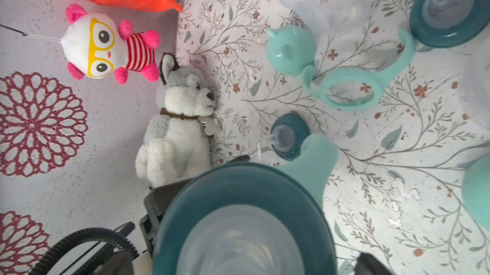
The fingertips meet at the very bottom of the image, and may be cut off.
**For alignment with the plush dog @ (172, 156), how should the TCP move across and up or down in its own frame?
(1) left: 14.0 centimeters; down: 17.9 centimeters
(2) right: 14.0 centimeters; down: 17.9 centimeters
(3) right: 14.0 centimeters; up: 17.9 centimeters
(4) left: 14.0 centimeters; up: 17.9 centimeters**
1

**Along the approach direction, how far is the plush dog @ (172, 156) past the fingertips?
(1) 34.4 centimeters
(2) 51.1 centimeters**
1

